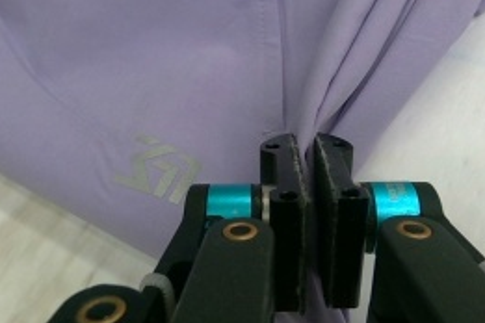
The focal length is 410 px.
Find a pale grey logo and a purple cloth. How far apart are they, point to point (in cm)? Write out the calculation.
Pale grey logo: at (166, 167), depth: about 11.6 cm
Purple cloth: at (110, 78), depth: about 13.5 cm
Offset across the image: about 3.9 cm
Depth offset = 13.5 - 11.6 = 1.9 cm
Straight-line distance = sqrt(offset across the image^2 + depth offset^2) = sqrt(3.9^2 + 1.9^2) = 4.3 cm
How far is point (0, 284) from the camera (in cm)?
11.5
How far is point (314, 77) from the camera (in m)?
0.12
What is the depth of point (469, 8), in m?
0.13
